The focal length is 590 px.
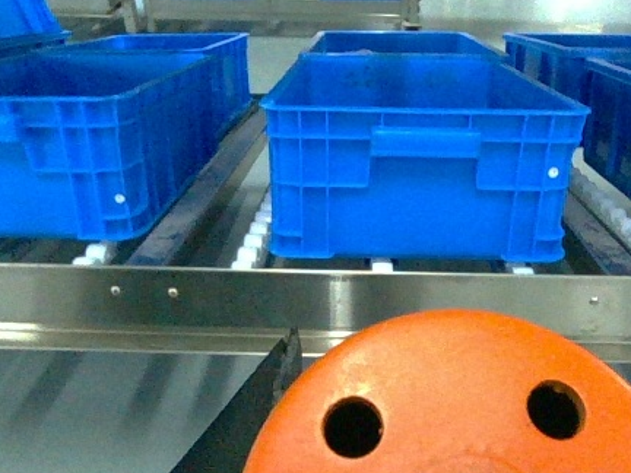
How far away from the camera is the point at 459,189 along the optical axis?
0.582 meters

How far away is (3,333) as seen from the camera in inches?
24.36

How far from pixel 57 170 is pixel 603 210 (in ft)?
2.252

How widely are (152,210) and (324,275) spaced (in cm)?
25.9

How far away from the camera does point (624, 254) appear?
0.586 metres

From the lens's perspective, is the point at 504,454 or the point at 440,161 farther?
the point at 440,161

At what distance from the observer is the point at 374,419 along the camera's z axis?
0.238 ft

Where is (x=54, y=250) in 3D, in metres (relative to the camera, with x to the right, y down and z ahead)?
(-0.302, 0.016, 0.701)

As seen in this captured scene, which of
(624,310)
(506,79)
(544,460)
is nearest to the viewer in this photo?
(544,460)

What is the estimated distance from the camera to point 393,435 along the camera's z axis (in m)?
0.070

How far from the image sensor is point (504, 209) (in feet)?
1.933

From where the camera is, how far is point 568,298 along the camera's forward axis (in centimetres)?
55.9

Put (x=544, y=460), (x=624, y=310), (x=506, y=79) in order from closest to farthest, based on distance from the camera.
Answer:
(x=544, y=460)
(x=624, y=310)
(x=506, y=79)

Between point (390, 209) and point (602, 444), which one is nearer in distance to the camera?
point (602, 444)

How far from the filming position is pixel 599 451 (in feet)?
0.221

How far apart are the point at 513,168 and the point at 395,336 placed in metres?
0.533

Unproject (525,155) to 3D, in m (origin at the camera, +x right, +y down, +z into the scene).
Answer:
(0.206, -0.080, 0.564)

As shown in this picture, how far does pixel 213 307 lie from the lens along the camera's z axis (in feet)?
1.929

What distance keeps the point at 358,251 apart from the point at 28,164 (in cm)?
36.3

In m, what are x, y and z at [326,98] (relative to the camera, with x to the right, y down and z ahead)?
(0.019, -0.227, 0.962)

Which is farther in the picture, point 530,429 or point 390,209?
point 390,209

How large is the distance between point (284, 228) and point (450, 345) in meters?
0.542

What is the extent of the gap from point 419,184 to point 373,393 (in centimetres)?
52.4
